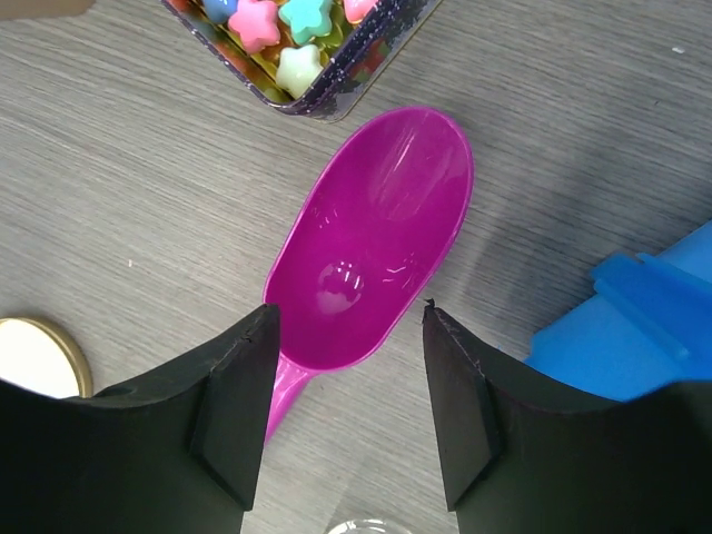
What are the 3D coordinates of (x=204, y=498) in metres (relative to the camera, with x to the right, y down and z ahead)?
(-0.028, 0.042, 0.078)

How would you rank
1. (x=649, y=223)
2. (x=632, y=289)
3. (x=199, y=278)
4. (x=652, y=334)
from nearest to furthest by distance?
(x=652, y=334) → (x=632, y=289) → (x=649, y=223) → (x=199, y=278)

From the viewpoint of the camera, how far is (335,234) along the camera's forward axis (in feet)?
0.612

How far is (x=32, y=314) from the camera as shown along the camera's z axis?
0.282m

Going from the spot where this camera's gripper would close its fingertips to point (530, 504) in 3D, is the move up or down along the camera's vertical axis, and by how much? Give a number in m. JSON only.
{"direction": "down", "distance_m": 0.017}

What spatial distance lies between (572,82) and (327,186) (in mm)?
115

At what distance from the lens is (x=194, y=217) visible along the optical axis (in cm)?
24.0

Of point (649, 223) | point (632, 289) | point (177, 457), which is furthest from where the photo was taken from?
point (649, 223)

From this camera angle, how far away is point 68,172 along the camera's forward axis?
0.829 ft

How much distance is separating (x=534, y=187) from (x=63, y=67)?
0.845 ft

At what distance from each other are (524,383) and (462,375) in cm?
1.4

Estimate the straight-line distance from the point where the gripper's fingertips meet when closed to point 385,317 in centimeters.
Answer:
4.3

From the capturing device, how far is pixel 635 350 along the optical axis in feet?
0.419

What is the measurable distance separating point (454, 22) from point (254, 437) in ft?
0.604

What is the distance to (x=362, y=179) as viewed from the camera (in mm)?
170

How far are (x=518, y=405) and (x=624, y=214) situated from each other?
6.45 inches

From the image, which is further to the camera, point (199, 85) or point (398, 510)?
point (398, 510)

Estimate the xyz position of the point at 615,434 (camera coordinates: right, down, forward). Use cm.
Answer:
(2.6, 1.7, 4.4)

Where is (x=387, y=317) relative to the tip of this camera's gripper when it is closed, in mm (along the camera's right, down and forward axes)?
(16, 4, 38)

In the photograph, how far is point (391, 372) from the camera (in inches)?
9.16

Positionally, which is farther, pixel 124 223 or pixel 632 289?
pixel 124 223

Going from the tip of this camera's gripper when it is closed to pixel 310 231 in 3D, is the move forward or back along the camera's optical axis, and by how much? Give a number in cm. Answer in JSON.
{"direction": "forward", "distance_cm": 3.4}

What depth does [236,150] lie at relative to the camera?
22.6 cm

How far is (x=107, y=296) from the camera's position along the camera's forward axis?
0.870ft

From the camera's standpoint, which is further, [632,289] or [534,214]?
[534,214]

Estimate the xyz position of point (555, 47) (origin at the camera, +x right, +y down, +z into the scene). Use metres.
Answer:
(0.084, -0.093, 0.183)

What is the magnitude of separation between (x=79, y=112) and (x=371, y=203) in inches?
7.30
